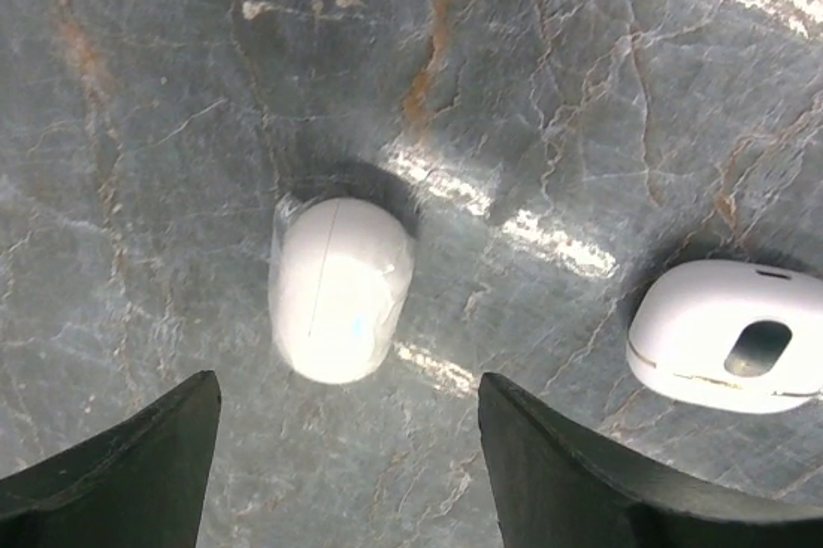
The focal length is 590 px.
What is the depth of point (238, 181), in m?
0.183
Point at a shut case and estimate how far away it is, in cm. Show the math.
Location: (341, 288)
Edges: (270, 283), (405, 297)
Apparent size = √((405 − 270)² + (297 − 283)²) = 136 px
Real size ≈ 4.2 cm
Distance = focal length × real size ÷ apparent size = 590 × 4.2 ÷ 136 = 18.2 cm
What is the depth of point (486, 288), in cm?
18.8
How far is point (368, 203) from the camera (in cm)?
17.0
